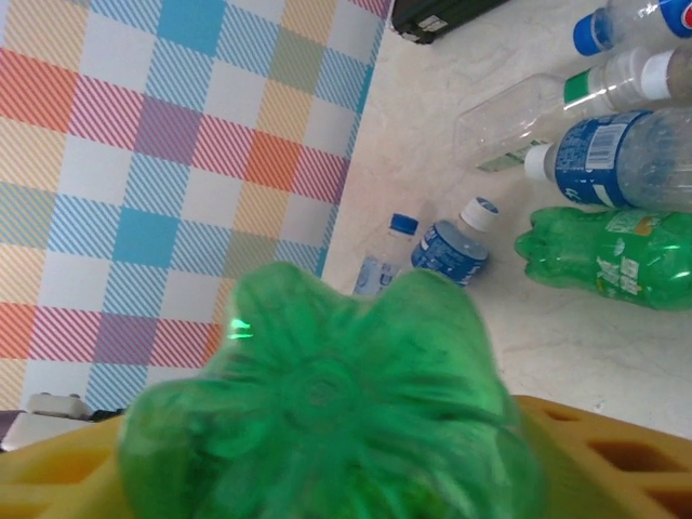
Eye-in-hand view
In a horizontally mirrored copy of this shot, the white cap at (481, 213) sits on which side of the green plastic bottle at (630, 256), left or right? Right
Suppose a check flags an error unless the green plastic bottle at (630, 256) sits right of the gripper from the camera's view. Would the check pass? Yes
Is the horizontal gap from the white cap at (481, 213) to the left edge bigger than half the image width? Yes
